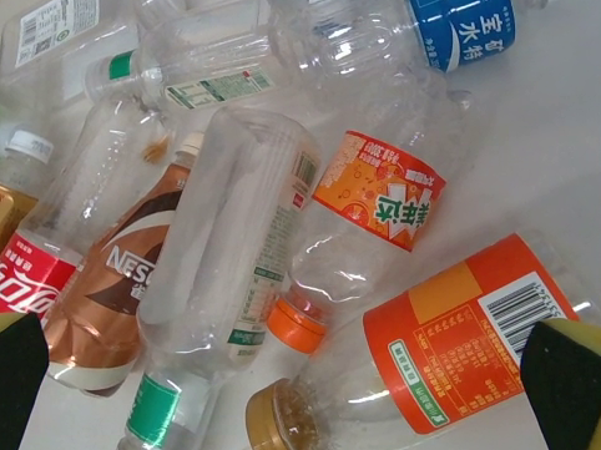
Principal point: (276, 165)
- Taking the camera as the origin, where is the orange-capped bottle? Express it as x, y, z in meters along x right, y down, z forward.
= (0.045, 0.018, 0.231)
